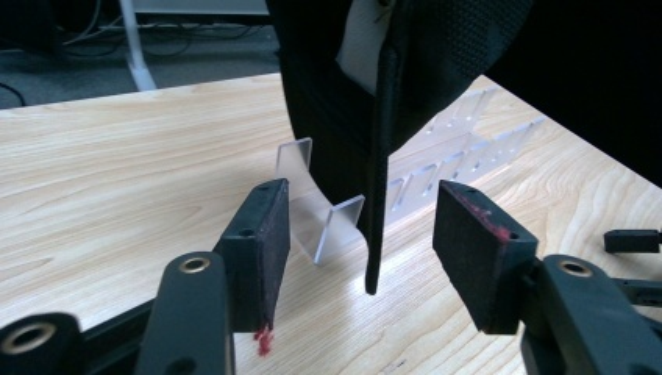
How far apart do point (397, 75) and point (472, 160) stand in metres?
0.232

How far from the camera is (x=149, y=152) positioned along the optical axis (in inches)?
11.99

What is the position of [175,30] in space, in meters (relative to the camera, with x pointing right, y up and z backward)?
(-0.843, 0.853, -1.824)

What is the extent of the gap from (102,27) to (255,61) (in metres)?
0.690

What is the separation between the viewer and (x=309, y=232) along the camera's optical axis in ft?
0.906

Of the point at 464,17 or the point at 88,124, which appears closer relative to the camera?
the point at 464,17

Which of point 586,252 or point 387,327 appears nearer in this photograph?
point 387,327

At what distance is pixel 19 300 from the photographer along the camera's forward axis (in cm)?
20.1

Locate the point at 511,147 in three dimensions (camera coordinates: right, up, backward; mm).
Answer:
(197, 44, -369)

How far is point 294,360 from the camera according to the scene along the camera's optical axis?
0.209 metres

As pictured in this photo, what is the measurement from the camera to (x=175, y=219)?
0.858 feet

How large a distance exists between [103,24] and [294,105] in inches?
68.95

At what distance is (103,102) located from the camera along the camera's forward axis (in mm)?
337

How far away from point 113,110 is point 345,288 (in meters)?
0.284

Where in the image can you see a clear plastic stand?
(328, 224)

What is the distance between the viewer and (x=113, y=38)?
63.02 inches

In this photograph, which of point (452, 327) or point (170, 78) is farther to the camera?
point (170, 78)

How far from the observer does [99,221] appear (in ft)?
0.811
